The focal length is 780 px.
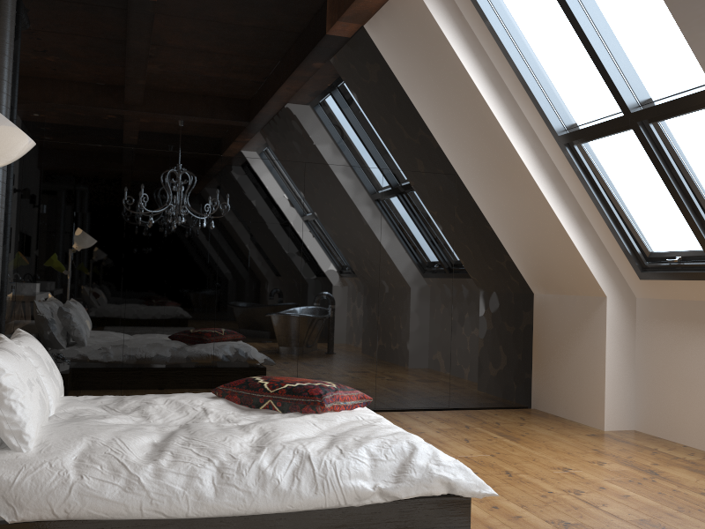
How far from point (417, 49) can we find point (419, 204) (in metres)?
1.30

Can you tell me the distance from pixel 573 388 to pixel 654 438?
32.3 inches

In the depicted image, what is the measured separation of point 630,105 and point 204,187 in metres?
3.19

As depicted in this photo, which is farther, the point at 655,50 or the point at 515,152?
the point at 515,152

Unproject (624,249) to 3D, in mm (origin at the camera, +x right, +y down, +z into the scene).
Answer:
(1975, -105, 5599)

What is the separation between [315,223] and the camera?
632 cm

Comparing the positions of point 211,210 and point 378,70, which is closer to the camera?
point 211,210

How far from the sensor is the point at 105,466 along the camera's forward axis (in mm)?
2854

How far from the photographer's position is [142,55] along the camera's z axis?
5.95m

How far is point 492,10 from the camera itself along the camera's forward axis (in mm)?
5283

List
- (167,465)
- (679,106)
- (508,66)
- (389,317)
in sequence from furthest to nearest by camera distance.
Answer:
(389,317) → (508,66) → (679,106) → (167,465)

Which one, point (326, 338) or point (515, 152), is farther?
point (326, 338)

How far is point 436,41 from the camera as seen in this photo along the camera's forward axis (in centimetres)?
562

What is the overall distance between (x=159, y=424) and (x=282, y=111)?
10.7ft

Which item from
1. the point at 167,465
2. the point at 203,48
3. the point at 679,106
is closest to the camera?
the point at 167,465

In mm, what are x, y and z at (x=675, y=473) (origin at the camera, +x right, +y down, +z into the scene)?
(1872, 1213, 4484)

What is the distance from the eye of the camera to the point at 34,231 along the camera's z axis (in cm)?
573

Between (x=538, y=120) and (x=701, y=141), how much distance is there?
1.36 meters

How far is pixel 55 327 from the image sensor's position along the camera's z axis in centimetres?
576

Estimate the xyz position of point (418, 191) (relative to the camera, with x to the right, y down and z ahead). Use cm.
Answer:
(56, -61, 657)

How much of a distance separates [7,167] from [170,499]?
371cm

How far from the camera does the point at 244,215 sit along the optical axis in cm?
616

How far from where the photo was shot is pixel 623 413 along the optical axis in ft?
19.2
